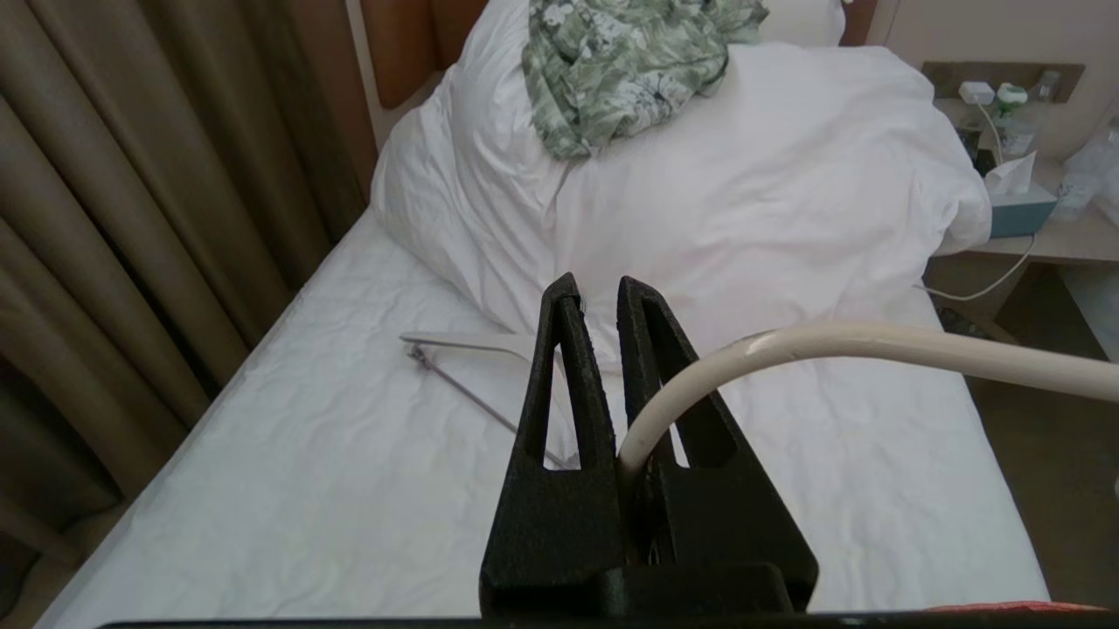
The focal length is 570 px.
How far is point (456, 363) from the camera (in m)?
0.949
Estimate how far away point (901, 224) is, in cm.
87.8
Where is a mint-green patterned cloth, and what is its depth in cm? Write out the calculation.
Position in the image: (619, 58)
Endpoints: (525, 79), (721, 79)
Size in pixels = 721 − 525 = 196 px
True size ≈ 29.4 cm
Distance = focal length × true size ÷ size in pixels = 570 × 29.4 ÷ 196 = 85.5 cm
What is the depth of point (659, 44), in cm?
85.2
